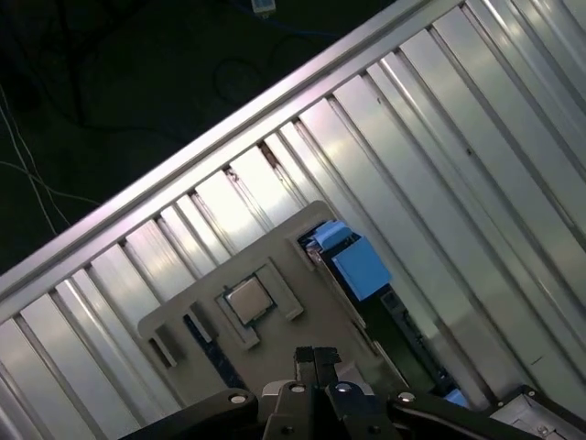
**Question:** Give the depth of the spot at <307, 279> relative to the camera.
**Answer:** roughly 332 mm

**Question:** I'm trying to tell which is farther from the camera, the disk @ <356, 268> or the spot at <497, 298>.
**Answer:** the spot at <497, 298>

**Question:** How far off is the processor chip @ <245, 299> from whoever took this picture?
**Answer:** roughly 323 mm

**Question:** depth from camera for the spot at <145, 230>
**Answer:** roughly 342 mm

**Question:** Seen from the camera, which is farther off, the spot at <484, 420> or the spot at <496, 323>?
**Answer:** the spot at <496, 323>

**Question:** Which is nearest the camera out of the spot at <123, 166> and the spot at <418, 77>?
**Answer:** the spot at <418, 77>

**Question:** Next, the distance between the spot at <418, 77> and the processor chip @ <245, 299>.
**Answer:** roughly 269 mm

